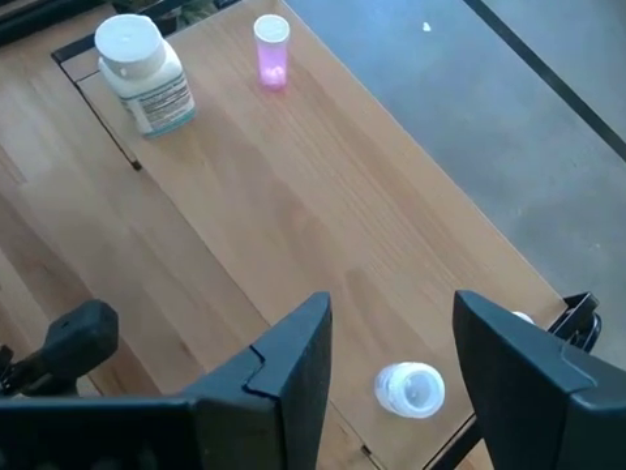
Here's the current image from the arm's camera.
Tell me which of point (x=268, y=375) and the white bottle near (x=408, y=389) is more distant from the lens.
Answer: white bottle near (x=408, y=389)
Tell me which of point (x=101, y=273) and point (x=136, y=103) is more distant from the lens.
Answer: point (x=101, y=273)
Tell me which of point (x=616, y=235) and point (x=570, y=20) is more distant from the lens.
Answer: point (x=570, y=20)
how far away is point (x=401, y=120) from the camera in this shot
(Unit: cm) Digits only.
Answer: 156.1
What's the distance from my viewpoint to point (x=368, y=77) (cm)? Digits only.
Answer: 161.9
